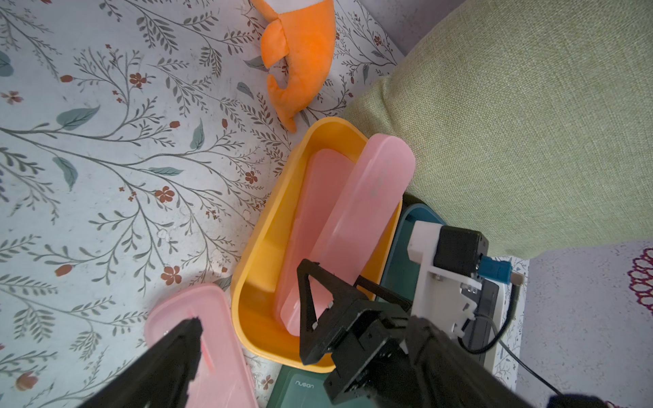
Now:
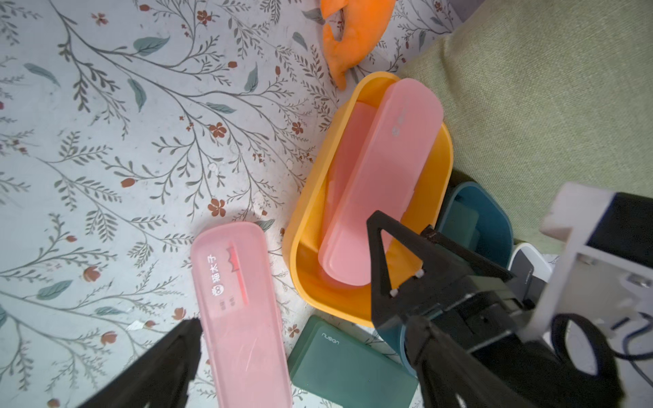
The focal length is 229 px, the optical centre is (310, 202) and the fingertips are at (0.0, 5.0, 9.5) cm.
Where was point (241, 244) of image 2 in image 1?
[201, 309]
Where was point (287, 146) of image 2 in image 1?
[242, 197]
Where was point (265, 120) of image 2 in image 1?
[216, 176]
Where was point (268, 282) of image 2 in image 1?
[233, 341]
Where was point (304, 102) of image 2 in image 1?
[255, 150]
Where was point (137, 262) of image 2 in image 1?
[83, 354]
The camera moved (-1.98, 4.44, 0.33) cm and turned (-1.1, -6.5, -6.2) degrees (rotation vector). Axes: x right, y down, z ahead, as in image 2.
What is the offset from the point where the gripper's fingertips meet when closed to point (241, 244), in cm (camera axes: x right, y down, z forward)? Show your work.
Match in image 1: (201, 309)
Lens distortion: small
With the camera's turn undone = (201, 309) rotated by (1.1, 6.5, 6.2) degrees = (222, 288)
Disparity in y = 288 - 244 = 44 px
Pixels from centre = 288 - 202 = 86 px
Depth = (focal length * move down - pixels from centre * move ahead) / disparity = (229 * 4.44 - 86 * 0.33) / 44 = (1016.76 - 28.38) / 44 = 988.38 / 44 = 22.5 cm
Right of the camera: about -6.8 cm
Down from the camera: about 3.9 cm
Offset = (right, down, depth) - fingertips = (-6.8, 3.9, 22.5) - (0.0, 5.0, 9.5) = (-6.8, -1.1, 13.0) cm
Would the fingertips close on that exact spot? no
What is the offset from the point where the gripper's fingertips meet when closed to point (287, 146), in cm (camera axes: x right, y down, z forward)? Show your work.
Match in image 1: (242, 197)
Lens distortion: small, but non-square pixels can throw off triangulation
Depth: about 26.6 cm
Right of the camera: about -2.7 cm
Down from the camera: about -6.0 cm
Offset = (right, down, depth) - fingertips = (-2.7, -6.0, 26.6) - (0.0, 5.0, 9.5) = (-2.7, -11.0, 17.1) cm
Would the fingertips close on that exact spot? no
